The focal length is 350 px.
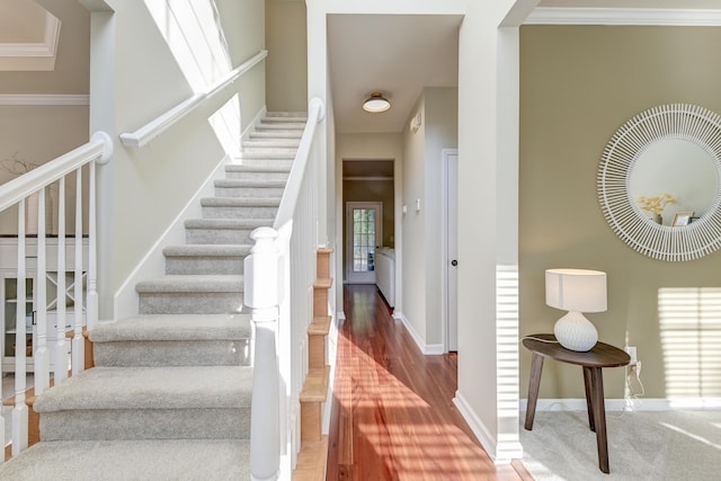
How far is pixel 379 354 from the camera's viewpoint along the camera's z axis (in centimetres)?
340

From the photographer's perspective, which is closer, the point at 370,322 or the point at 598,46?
the point at 598,46

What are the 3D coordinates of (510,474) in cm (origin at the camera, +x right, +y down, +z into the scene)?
(75, 116, 171)

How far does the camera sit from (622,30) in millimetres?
2301

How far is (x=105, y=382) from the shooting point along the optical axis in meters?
1.45

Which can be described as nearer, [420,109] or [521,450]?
[521,450]

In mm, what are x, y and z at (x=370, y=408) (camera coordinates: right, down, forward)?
(65, 1136, 2342)

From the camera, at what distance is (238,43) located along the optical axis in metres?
3.46

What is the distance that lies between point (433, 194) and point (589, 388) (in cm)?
207

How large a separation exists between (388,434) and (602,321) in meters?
1.61

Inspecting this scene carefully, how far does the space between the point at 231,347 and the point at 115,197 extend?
95cm

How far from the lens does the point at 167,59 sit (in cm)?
219

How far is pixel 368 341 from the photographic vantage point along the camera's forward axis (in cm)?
377

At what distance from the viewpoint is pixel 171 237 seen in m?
2.26

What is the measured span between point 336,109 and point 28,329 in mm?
3484

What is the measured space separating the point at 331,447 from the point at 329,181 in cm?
186

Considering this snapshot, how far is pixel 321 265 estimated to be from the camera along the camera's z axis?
203cm

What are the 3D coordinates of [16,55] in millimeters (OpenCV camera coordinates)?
(-2367, -1270, 2379)

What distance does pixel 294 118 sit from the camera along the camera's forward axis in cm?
425

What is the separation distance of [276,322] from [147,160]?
1657 millimetres

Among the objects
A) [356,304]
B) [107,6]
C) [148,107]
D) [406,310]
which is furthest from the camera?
[356,304]

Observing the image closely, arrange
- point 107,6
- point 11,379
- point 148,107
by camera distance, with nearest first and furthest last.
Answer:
point 107,6, point 148,107, point 11,379

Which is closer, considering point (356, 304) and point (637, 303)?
point (637, 303)
